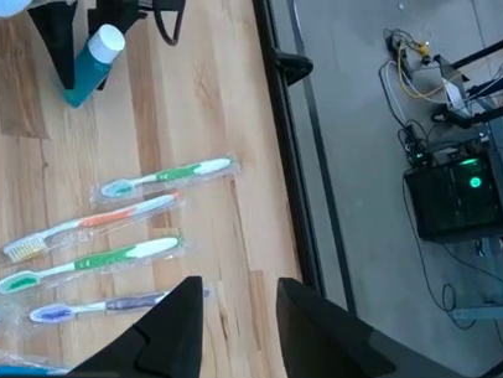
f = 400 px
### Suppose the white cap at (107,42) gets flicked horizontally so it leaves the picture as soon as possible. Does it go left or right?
left

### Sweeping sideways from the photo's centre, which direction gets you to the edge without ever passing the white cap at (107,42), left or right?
right

